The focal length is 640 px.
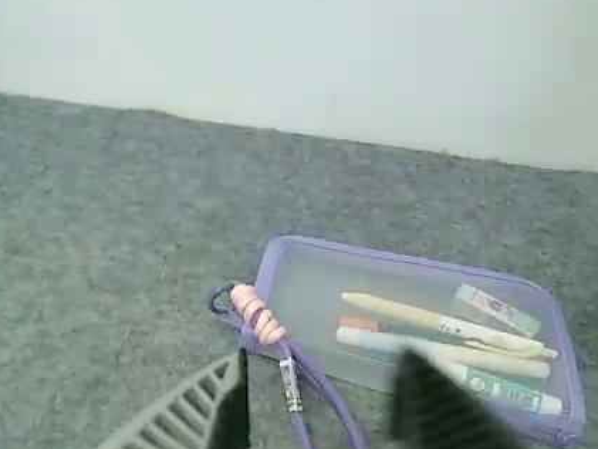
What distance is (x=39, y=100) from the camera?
57.1cm

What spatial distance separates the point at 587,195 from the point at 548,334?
0.197 metres

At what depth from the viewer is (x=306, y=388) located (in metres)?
0.388

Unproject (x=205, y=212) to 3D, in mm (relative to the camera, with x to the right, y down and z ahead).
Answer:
(-72, -9, 495)

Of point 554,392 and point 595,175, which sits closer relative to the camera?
point 554,392

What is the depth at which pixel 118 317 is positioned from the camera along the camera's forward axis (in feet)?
1.331

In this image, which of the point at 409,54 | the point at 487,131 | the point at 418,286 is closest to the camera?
the point at 418,286

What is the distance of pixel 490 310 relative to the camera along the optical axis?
463 mm

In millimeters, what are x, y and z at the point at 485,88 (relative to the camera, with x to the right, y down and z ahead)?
(163, -119, 573)

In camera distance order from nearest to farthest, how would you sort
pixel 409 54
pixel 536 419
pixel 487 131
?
1. pixel 536 419
2. pixel 409 54
3. pixel 487 131

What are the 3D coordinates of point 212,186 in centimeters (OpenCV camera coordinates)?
(-7.0, -3.0, 52.0)

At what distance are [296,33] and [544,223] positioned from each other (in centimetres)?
26.5

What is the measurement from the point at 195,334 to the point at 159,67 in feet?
0.856

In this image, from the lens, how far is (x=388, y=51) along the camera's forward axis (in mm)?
551

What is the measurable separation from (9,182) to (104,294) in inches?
5.35

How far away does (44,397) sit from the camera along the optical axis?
35.5 cm

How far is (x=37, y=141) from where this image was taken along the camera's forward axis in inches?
20.79

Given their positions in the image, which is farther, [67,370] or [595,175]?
[595,175]

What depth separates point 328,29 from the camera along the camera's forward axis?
0.539m

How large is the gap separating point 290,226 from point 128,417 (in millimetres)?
200

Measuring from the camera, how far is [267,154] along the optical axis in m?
0.565

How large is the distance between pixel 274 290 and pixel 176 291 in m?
0.067

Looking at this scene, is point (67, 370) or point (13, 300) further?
point (13, 300)
